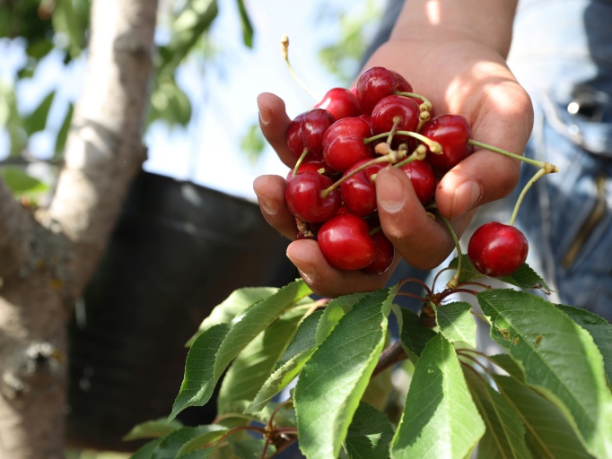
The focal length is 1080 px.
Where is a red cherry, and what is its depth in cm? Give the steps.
Position in the image: (497, 249)
Edges: (468, 249), (528, 248)
Apparent size = √((528 − 468)² + (249 − 248)²) = 60 px
Physical size ≈ 2.4 cm
Depth = focal length × physical size / apparent size = 1080 × 2.4 / 60 = 43.2 cm
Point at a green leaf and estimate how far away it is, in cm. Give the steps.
Position in the image: (231, 345)
Edges: (170, 415), (301, 279)
Apparent size = √((301 − 170)² + (415 − 279)²) = 189 px
Physical size ≈ 7.8 cm
Depth = focal length × physical size / apparent size = 1080 × 7.8 / 189 = 44.6 cm
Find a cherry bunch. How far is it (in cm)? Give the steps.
Position in the image: (357, 163)
Edges: (287, 128), (527, 241)
Apparent size = √((527 − 287)² + (241 − 128)²) = 265 px
Physical size ≈ 11.3 cm
Depth = focal length × physical size / apparent size = 1080 × 11.3 / 265 = 46.1 cm
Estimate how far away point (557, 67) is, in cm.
67.6
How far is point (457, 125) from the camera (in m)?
0.457
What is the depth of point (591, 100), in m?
0.667
